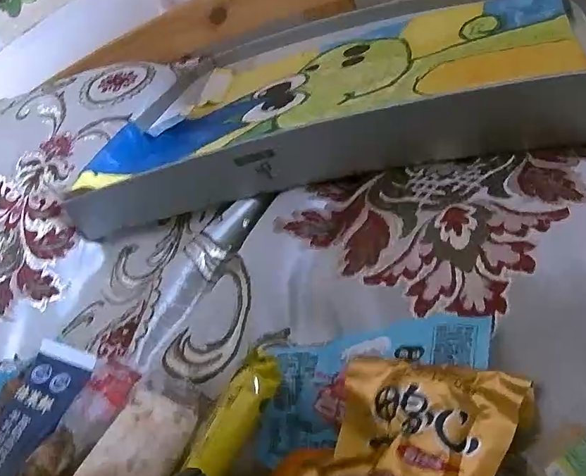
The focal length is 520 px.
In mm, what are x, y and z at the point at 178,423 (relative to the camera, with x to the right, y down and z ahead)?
(-45, 68, 188)

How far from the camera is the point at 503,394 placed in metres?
0.13

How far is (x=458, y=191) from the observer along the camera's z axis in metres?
0.21

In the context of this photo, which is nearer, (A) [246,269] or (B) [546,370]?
(B) [546,370]

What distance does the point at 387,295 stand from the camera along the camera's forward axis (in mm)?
206

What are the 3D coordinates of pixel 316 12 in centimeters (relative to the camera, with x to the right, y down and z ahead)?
(1.7, -21.5, 46.7)

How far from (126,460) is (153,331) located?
82 millimetres

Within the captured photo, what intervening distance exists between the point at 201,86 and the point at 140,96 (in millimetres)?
68

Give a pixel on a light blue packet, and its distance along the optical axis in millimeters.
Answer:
[298,388], 190 millimeters

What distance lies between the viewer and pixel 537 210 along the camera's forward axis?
7.40 inches

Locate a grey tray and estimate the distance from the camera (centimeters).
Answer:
[346, 153], 25.1 centimeters

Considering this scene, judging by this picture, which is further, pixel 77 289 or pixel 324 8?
pixel 324 8

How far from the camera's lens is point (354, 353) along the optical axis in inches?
7.57

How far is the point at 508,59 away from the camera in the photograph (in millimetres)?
319

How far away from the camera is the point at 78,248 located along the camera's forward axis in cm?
36.4

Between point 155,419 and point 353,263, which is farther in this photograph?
point 353,263

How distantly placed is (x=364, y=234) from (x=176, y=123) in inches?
10.64

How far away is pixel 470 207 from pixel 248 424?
0.12 meters

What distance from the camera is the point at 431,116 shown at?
0.22 metres
